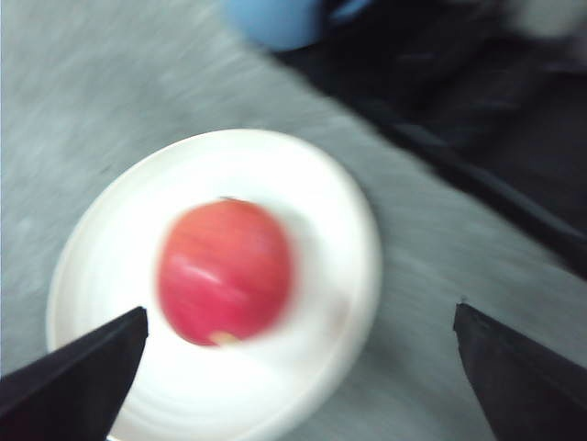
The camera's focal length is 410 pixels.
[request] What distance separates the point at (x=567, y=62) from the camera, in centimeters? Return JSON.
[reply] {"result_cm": 25.7}
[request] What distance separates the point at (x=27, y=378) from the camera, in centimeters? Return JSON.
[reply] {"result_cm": 7.8}
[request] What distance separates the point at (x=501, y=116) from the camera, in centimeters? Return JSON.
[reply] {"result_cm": 26.2}
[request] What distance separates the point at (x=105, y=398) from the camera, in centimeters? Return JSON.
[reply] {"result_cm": 9.0}
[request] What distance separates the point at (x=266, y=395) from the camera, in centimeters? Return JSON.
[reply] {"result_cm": 22.7}
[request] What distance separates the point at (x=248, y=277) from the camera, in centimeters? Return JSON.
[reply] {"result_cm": 19.7}
